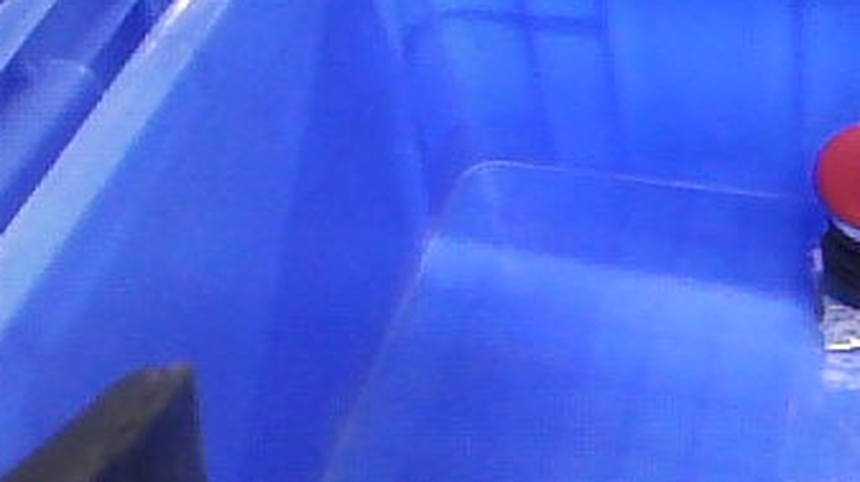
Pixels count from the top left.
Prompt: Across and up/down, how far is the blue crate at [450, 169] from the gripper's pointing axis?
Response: Move the gripper 3.0 cm to the left and 11.2 cm down.

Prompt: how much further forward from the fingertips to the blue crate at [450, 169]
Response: Estimated 32.0 cm.

